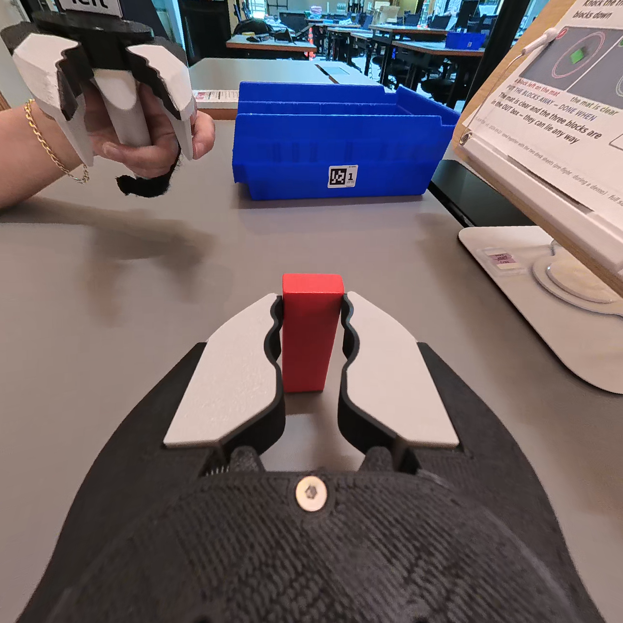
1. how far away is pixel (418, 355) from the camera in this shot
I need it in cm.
roughly 9cm
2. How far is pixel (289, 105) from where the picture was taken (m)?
roughly 0.45m
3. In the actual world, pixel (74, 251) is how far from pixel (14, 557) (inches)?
roughly 10in
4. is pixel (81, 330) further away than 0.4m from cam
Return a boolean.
false
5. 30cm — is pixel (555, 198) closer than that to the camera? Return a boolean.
true
